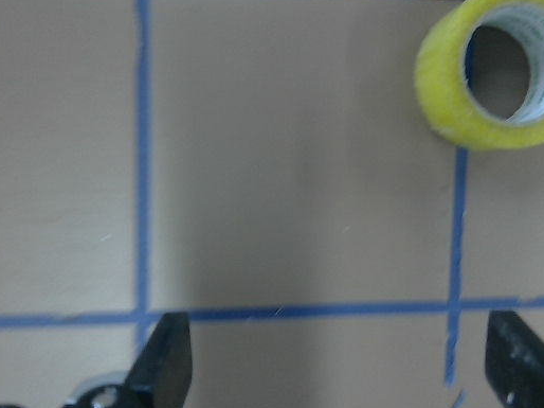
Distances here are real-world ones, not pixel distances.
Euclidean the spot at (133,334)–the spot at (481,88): 32.5 centimetres.
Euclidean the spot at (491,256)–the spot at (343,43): 20.2 centimetres.
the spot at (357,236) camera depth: 37.9 centimetres.
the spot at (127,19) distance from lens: 36.2 centimetres.
